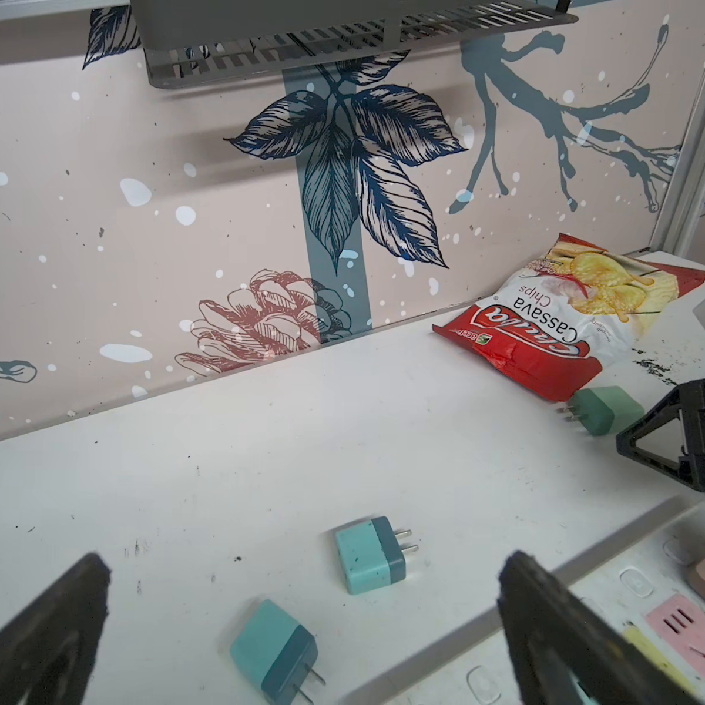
Prompt: If the green plug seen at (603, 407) were nudged slightly to the left from the camera's view, would the green plug and the teal adapter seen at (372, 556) end up closer together or further apart?
A: further apart B: closer together
Response: B

Prompt: Scanning sideways across the image, starting from which edge, left or right, would the green plug turn up sooner?
A: left B: right
Response: B

Prompt: In a top-to-bottom list of what's in the photo, would the green plug be placed ahead of the teal adapter?
A: yes B: no
Response: A

